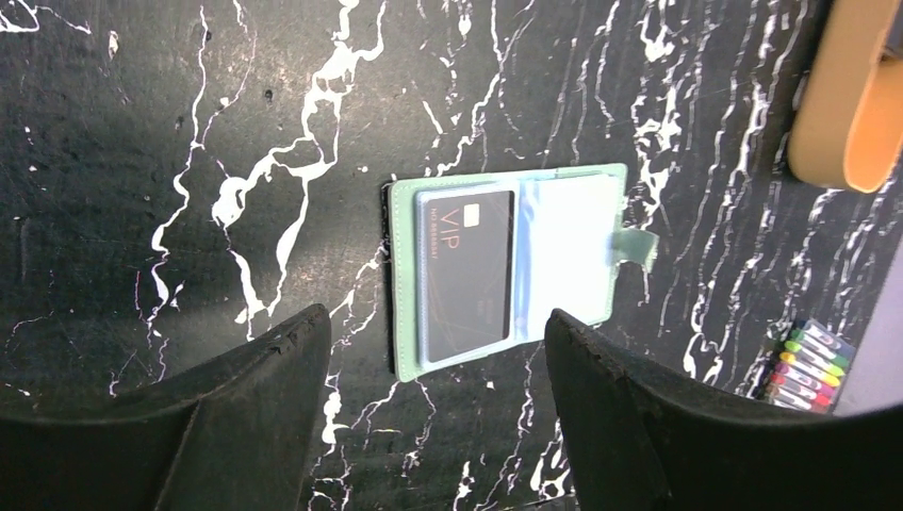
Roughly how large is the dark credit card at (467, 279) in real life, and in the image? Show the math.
Actual size ≈ 8.4 cm
Opposite edges: (466, 194), (469, 350)
Size in pixels = √((469 - 466)² + (350 - 194)²) = 156 px
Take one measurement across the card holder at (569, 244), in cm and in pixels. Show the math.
Actual size ≈ 10.0 cm
Opposite edges: (516, 173), (528, 341)
Size in pixels = √((528 - 516)² + (341 - 173)²) = 168 px
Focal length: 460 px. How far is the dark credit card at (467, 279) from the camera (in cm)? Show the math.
Depth = focal length × actual size / size in pixels = 460 × 8.4 / 156 = 24.8 cm
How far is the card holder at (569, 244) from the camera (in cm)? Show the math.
Depth = focal length × actual size / size in pixels = 460 × 10.0 / 168 = 27.4 cm
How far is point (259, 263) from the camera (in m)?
0.195
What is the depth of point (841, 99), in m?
0.337
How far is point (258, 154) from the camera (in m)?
0.184
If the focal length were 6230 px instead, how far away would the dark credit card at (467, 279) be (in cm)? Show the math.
Depth = focal length × actual size / size in pixels = 6230 × 8.4 / 156 = 335.5 cm
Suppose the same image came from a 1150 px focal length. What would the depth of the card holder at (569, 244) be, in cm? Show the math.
Depth = focal length × actual size / size in pixels = 1150 × 10.0 / 168 = 68.5 cm
